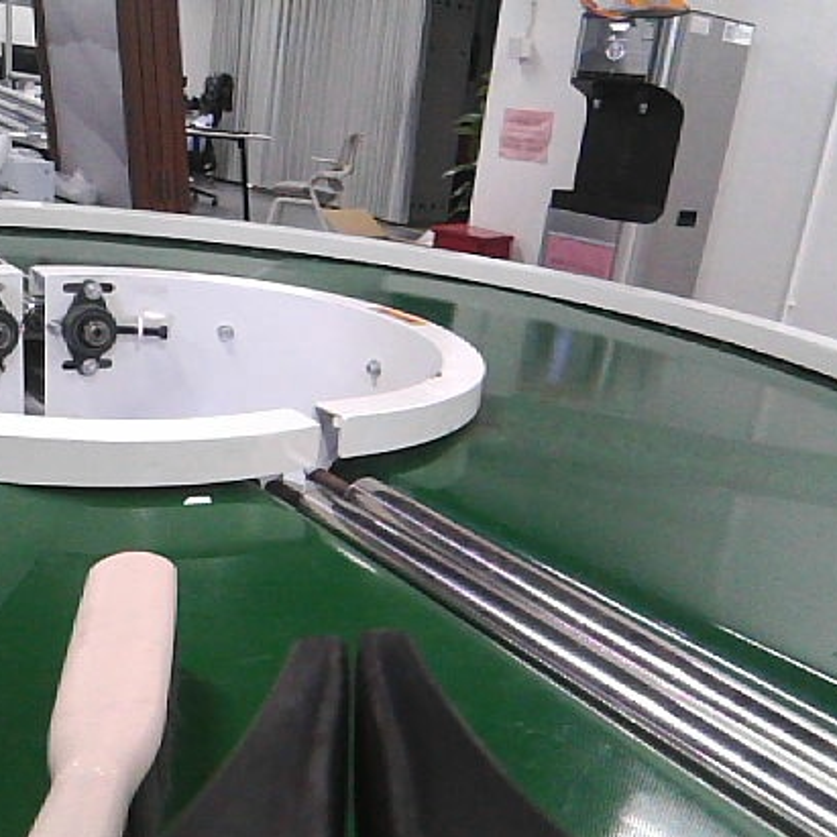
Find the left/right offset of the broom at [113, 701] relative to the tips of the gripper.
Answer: 7.7 centimeters left
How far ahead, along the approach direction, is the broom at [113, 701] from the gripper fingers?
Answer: 18.1 centimeters
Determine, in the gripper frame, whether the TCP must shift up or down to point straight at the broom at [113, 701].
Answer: down
